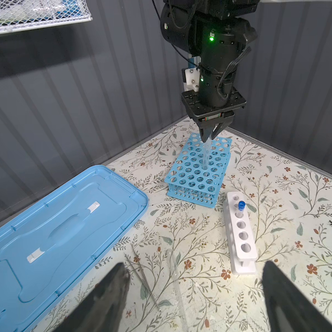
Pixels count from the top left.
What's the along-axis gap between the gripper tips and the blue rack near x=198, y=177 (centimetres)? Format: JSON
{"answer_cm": 33.4}
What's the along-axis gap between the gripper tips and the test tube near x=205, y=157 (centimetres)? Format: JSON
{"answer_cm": 34.6}
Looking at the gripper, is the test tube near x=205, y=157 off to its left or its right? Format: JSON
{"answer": "right"}
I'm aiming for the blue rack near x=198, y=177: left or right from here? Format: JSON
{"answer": "right"}
